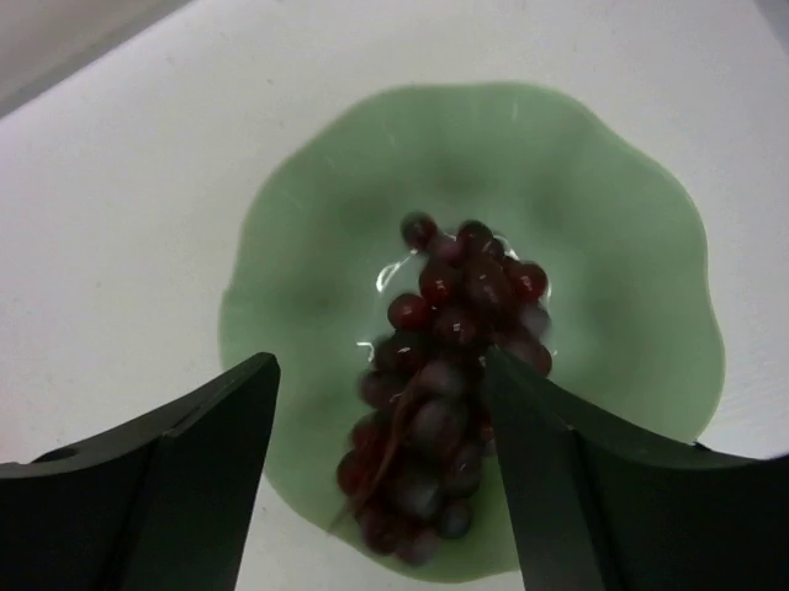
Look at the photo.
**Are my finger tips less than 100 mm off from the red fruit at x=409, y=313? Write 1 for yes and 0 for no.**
1

